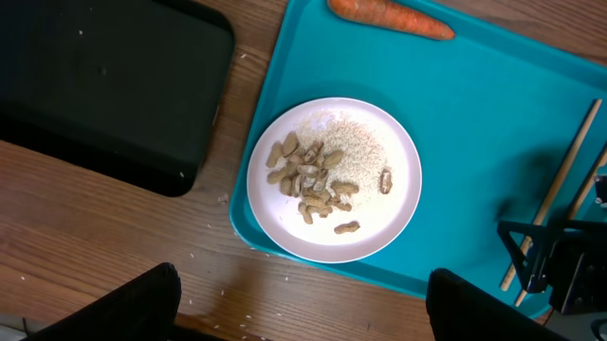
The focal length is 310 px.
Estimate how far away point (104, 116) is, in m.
0.331
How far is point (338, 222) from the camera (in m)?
0.358
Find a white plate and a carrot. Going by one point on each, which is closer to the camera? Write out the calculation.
White plate: pixel (310, 241), depth ≈ 36.4 cm
Carrot: pixel (382, 13), depth ≈ 28.1 cm
Depths: 28.1 < 36.4
Closer: carrot
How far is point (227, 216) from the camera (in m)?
0.364
